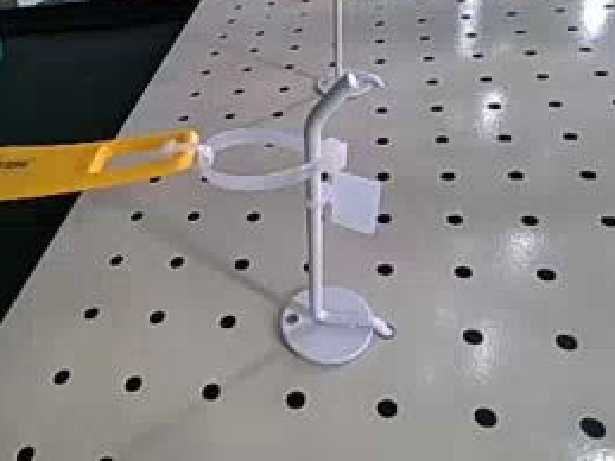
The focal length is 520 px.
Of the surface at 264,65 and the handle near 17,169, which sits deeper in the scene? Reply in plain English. The surface at 264,65 is the more distant one.
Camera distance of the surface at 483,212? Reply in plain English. I'd say 227 millimeters.
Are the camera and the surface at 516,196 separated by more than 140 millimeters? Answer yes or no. Yes
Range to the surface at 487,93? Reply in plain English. 293 millimeters or so.
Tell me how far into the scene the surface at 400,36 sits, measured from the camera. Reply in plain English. Close to 354 millimeters.
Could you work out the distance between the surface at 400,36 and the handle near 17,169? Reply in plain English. Roughly 281 millimeters in a straight line.
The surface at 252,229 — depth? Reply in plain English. 229 millimeters or so.
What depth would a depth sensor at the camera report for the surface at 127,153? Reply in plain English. It's 143 millimeters away.
